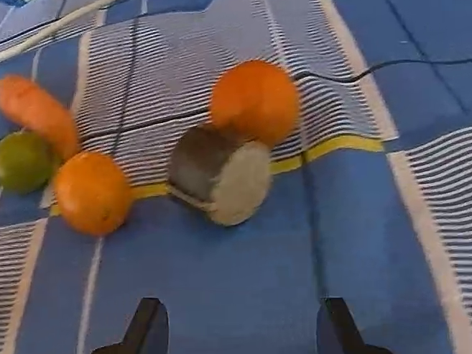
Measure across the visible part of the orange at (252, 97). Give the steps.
Physical size ~ 3.8 cm
Opposite edges: (215, 83), (298, 115)
Apparent size = sqrt((298 - 215)**2 + (115 - 83)**2) = 89 px
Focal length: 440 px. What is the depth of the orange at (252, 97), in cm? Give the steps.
Depth = focal length * physical size / apparent size = 440 * 3.8 / 89 = 18.8 cm
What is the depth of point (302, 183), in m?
0.177
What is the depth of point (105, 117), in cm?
24.4
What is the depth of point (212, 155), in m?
0.158
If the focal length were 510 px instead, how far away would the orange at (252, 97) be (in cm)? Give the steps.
Depth = focal length * physical size / apparent size = 510 * 3.8 / 89 = 21.8 cm
